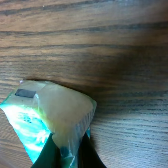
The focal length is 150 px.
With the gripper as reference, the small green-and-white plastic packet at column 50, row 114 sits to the left.
